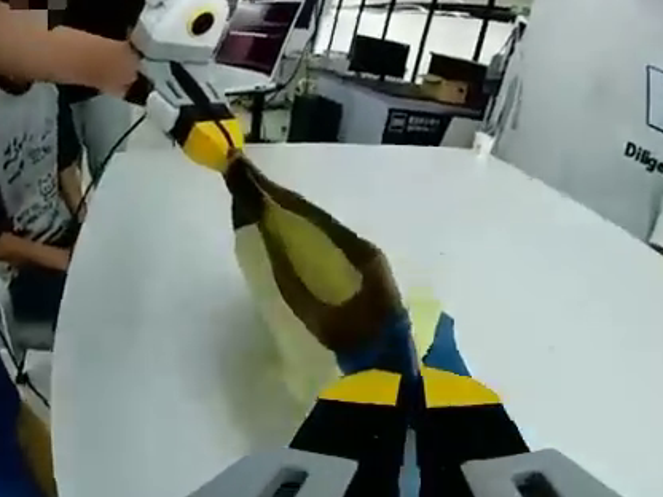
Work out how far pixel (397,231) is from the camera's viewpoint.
20.8 in or so.

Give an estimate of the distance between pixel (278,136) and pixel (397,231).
They're about 129.1 in apart.

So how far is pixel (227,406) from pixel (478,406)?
About 9.1 in apart.

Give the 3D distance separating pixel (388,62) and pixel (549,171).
~69.9 in

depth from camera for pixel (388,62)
It's roughly 109.7 in from the lens.

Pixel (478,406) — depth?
Pixel (478,406) sits about 3.1 in away.

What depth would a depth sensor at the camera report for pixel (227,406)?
Roughly 9.9 in from the viewpoint.

